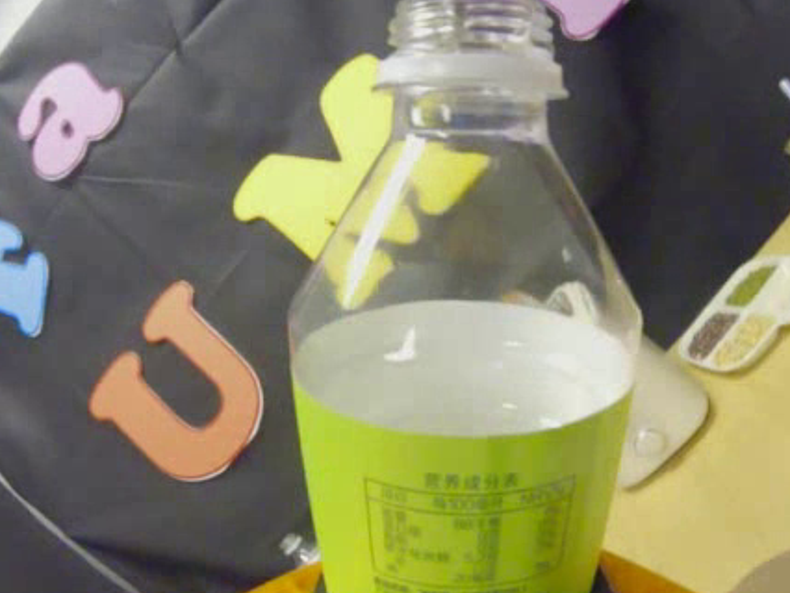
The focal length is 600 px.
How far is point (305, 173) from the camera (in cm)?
78.5
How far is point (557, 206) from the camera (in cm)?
9.4
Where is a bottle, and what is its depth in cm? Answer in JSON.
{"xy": [464, 315], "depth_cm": 8.7}
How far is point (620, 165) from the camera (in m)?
0.736
